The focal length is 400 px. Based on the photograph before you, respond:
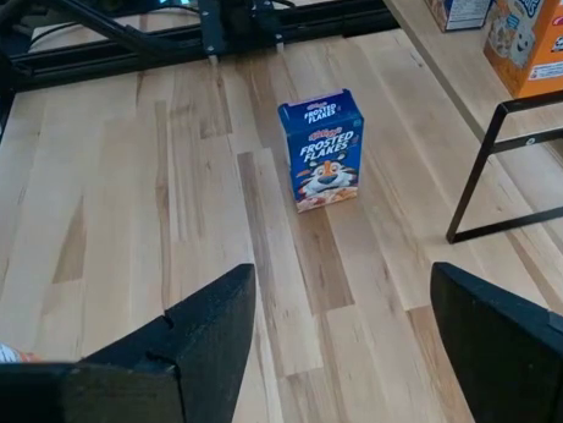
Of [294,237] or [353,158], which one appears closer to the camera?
[353,158]

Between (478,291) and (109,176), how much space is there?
1.665 feet

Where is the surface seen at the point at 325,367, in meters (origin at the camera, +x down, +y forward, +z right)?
(0.140, 0.353, 0.040)

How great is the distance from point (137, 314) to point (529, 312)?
390 millimetres

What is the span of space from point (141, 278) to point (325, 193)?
21.5 centimetres

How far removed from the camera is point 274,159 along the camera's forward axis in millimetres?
504

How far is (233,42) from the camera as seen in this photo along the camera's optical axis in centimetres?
61.8

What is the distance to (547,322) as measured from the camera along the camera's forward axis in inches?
2.63

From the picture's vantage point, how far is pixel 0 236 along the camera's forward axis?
477mm

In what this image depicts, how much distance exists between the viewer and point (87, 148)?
548 mm

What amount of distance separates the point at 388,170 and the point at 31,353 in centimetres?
41.8

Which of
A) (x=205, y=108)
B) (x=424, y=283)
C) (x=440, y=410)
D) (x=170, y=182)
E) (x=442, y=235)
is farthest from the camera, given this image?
(x=205, y=108)

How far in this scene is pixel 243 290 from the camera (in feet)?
0.299

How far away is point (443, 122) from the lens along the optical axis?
0.512 meters

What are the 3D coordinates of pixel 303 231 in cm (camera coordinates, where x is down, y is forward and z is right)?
(2.2, 43.8, 2.5)

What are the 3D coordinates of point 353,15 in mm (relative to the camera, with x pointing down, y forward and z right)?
(-329, 655, 121)

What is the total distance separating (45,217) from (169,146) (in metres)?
0.167

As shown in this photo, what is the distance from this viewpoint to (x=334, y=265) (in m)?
0.410

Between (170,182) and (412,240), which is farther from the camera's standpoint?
(170,182)

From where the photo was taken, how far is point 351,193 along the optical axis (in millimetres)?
450

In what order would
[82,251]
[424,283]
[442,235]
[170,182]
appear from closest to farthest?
[424,283] → [442,235] → [82,251] → [170,182]

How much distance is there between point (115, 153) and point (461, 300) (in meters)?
0.531

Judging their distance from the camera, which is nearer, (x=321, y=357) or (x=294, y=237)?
(x=321, y=357)
